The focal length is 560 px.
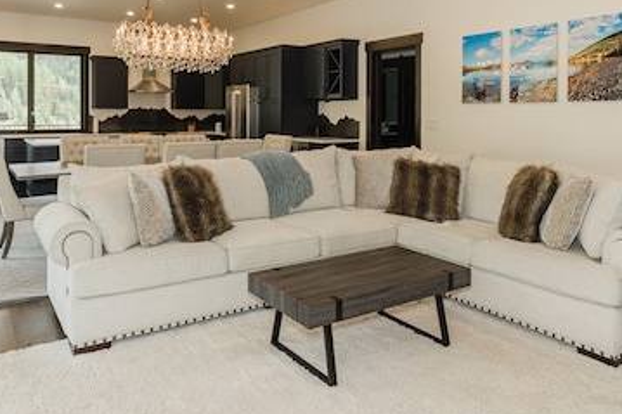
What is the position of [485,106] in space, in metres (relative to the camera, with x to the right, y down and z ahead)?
(1.82, -1.06, 5.85)

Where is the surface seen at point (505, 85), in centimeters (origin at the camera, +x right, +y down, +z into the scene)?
(194, -123, 563)

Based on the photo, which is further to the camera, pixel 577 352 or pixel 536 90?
pixel 536 90

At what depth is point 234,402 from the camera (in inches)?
100

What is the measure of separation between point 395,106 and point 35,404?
18.6 feet

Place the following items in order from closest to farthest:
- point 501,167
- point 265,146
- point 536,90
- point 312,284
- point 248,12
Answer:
point 312,284
point 501,167
point 536,90
point 265,146
point 248,12

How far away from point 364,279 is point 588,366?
1222mm

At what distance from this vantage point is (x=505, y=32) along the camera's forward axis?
5.56 m

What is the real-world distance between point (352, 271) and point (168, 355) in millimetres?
1077

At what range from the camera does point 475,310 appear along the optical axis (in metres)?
3.74

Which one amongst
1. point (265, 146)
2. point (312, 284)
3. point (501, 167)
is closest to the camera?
point (312, 284)

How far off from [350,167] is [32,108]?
6.90 metres

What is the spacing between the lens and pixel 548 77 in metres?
5.24

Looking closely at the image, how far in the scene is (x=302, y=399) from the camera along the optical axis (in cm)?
258

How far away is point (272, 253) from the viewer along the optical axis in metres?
3.60

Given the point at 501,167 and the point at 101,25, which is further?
the point at 101,25

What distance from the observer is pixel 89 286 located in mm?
3010

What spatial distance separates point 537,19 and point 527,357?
11.5 ft

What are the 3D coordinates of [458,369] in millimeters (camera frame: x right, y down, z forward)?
(736, 811, 2910)

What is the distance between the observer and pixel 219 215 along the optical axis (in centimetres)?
369

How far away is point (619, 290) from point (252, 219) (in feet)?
7.80

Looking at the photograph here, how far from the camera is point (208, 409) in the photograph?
2.48 m
